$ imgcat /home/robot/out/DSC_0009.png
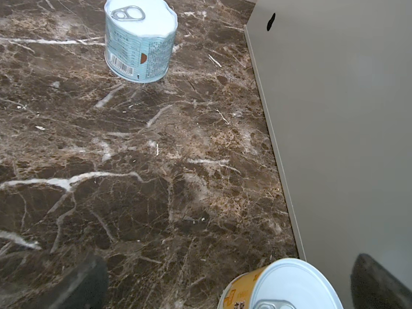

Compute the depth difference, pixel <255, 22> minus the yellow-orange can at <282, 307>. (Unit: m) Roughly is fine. 0.21 metres
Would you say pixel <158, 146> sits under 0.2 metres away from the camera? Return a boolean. false
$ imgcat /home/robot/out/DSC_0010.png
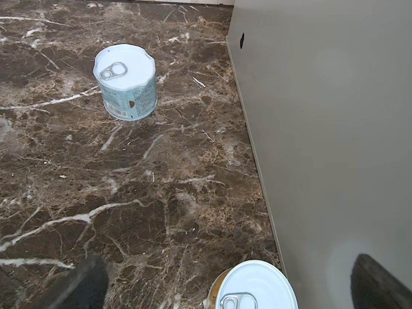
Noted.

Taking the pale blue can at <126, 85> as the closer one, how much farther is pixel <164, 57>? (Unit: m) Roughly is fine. 0.11 metres
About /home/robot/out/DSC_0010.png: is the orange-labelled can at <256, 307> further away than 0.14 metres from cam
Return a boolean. true
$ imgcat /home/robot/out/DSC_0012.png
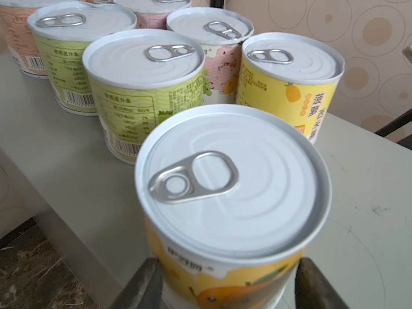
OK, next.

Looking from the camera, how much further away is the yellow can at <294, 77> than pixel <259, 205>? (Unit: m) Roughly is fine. 0.07 metres
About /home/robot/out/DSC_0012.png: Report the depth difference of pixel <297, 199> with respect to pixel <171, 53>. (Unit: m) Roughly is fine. -0.08 metres
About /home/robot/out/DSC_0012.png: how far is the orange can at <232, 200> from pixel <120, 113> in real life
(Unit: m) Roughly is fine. 0.10 metres
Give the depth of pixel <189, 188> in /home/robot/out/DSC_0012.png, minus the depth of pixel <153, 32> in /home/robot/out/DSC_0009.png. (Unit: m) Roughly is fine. -0.17 metres
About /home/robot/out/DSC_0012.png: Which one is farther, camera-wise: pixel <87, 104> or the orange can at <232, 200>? pixel <87, 104>
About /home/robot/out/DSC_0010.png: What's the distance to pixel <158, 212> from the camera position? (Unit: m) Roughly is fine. 0.31 metres
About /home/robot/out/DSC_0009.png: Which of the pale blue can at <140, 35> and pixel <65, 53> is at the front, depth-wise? the pale blue can at <140, 35>
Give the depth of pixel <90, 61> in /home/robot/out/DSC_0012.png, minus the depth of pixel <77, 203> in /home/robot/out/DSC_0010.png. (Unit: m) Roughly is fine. -0.15 metres
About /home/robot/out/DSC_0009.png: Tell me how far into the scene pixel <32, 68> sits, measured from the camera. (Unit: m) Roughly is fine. 0.26 metres
